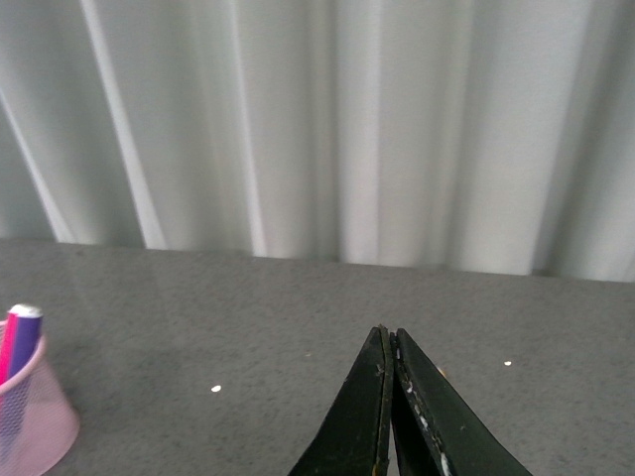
Question: Under 25 cm from the camera, the point at (x=403, y=24)? Return a boolean.
Answer: False

Question: What is the distance between the camera and the point at (x=174, y=349), in cm?
Answer: 51.5 cm.

Question: depth from camera for the point at (x=580, y=67)
Measure in cm.
Answer: 46.5 cm.

